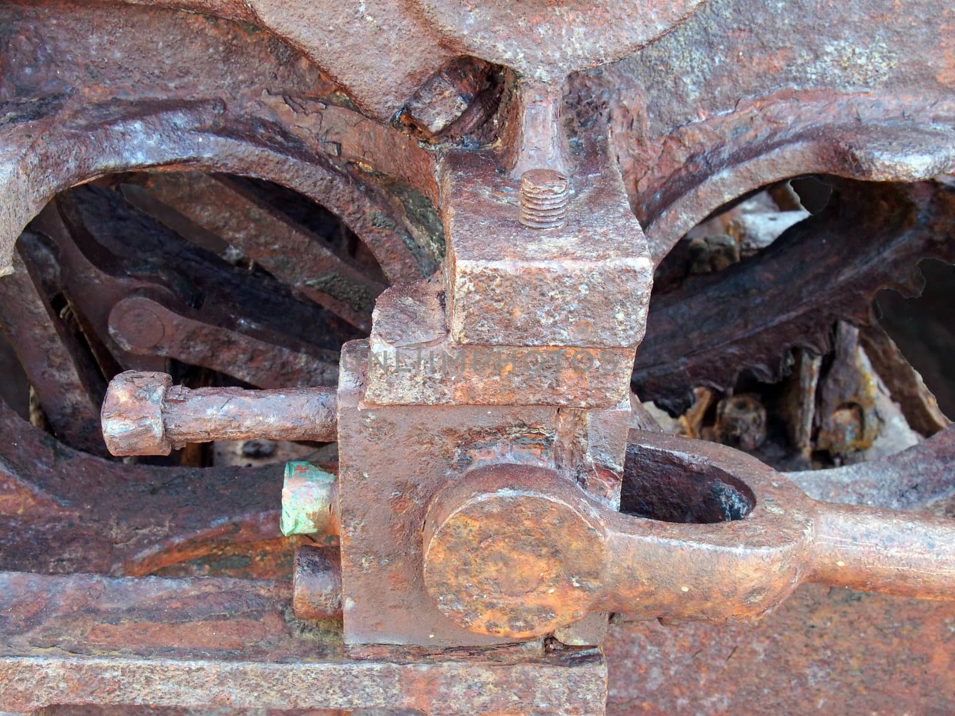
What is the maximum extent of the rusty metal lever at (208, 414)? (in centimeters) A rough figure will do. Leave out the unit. 14
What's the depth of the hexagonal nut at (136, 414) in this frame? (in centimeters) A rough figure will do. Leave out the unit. 92
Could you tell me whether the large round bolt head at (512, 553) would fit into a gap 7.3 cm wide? no
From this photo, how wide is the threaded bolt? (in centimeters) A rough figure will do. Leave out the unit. 3
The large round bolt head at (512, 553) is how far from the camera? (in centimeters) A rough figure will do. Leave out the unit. 91
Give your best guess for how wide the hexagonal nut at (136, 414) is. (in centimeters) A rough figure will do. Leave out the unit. 5
